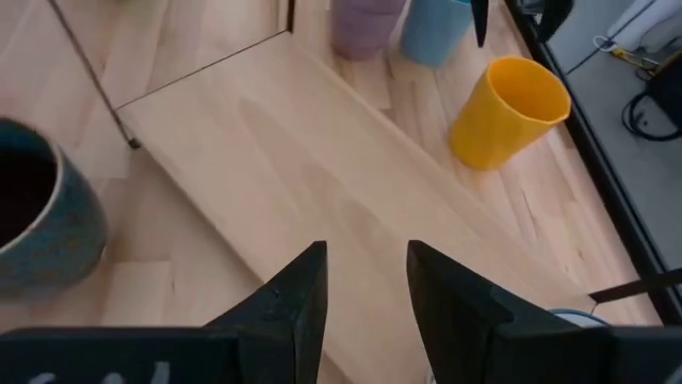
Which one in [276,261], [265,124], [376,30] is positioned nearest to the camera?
[276,261]

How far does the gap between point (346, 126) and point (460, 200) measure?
129 mm

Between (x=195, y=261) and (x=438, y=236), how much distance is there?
0.207m

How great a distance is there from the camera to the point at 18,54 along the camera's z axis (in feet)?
1.140

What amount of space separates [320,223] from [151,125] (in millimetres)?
166

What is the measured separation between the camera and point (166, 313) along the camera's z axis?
0.866 feet

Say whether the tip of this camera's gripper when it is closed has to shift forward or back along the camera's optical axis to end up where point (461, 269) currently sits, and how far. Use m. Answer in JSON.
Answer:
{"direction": "back", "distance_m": 0.025}

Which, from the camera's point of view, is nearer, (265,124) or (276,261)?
(276,261)

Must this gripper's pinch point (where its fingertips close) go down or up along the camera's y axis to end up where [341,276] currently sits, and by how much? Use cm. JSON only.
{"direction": "down", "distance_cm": 4.5}

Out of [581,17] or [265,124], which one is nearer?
[265,124]

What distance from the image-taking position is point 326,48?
446mm

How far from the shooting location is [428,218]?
0.305 meters

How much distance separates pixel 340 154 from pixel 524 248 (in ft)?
0.617

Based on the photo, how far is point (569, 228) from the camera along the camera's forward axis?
0.390m

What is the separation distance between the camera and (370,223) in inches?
11.44

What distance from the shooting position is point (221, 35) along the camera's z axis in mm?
417

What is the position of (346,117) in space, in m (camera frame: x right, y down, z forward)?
(0.008, -0.075, 0.340)

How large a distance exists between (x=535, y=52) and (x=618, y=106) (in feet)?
6.338

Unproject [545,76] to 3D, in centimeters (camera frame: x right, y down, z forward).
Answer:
(21.8, -12.4, 36.0)

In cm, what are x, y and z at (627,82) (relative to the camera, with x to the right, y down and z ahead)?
(175.2, -67.4, 206.8)

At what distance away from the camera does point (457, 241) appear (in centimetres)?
30.0

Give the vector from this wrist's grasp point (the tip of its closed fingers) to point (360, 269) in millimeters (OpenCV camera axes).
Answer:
(7, 40, 161)

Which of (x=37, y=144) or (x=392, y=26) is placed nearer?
(x=37, y=144)

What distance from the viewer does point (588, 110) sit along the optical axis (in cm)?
187.2

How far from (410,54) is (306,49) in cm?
16.4

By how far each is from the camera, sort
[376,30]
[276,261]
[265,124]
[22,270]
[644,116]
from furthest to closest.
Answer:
[644,116], [376,30], [265,124], [276,261], [22,270]

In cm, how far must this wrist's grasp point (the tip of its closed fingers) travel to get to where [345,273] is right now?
16.2
